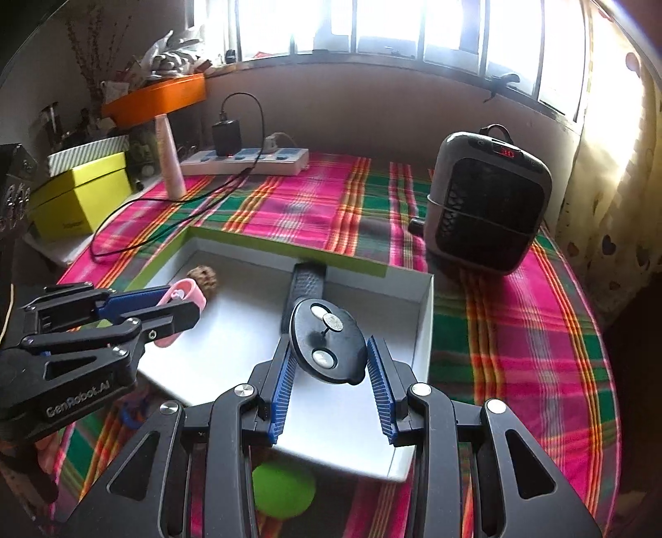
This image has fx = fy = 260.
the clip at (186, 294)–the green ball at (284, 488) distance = 12.7 cm
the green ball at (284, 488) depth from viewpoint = 9.3 cm
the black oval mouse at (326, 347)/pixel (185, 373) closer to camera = The black oval mouse at (326, 347)
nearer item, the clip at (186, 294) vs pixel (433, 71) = The clip at (186, 294)
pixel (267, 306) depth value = 20.7 cm
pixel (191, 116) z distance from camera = 48.1 cm
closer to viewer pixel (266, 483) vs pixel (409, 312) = Pixel (266, 483)
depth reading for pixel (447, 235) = 22.2 cm
